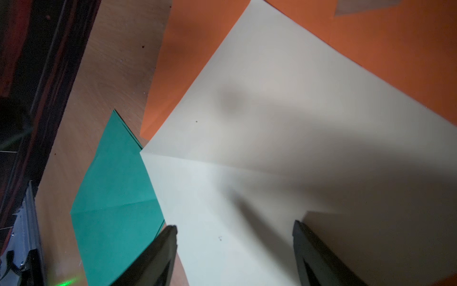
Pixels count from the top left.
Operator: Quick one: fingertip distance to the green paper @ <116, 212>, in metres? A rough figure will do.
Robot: 0.19 m
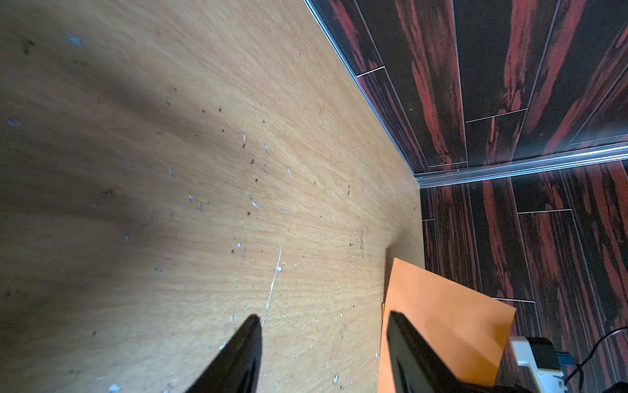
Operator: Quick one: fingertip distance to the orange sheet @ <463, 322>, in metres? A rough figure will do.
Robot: 0.31 m
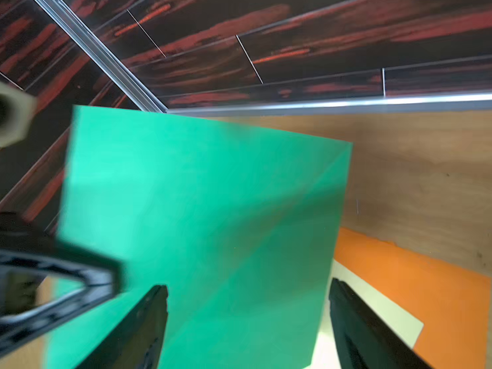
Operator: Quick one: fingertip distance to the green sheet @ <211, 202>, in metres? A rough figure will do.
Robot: 0.05 m
